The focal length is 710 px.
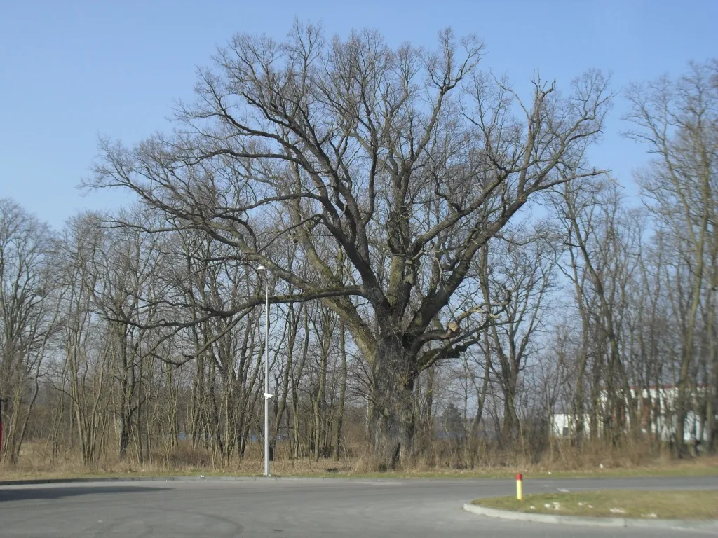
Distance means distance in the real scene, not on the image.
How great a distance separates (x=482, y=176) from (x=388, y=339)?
8617 mm

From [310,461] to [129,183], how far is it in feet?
61.6

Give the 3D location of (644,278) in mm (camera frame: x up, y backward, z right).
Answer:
(-561, -41812, 16899)

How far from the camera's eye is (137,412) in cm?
4231

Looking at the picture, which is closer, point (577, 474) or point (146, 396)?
point (577, 474)

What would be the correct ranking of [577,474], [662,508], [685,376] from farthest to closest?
[685,376], [577,474], [662,508]

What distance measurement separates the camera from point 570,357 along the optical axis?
4172 cm

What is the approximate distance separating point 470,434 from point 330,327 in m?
18.6

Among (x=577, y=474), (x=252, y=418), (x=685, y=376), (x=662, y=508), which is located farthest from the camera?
(x=252, y=418)

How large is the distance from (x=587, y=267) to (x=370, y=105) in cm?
1880

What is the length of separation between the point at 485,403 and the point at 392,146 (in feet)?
68.7

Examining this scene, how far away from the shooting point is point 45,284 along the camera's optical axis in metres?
50.6

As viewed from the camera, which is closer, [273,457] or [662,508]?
[662,508]

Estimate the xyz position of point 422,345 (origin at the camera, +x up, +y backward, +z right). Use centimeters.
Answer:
(-345, -3198, 288)

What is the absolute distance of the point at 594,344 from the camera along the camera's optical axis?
41.5 meters

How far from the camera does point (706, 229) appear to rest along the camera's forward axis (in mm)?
35219

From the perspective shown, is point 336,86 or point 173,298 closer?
point 336,86

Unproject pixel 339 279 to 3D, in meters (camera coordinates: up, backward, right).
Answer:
(-0.50, -32.47, -0.89)

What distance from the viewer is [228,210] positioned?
27.7m

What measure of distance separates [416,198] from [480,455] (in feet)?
42.5

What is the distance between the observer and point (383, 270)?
44469 millimetres

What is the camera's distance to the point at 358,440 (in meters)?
40.3

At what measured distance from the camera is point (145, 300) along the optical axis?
2928 centimetres
